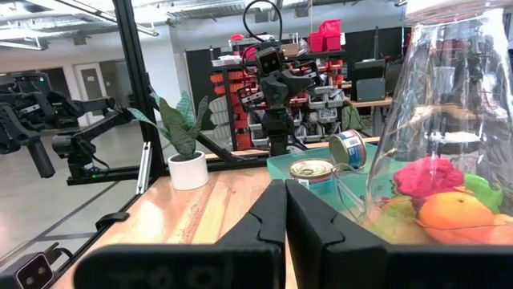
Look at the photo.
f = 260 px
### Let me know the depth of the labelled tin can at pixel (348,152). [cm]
49.5

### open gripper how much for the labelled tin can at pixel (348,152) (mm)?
67

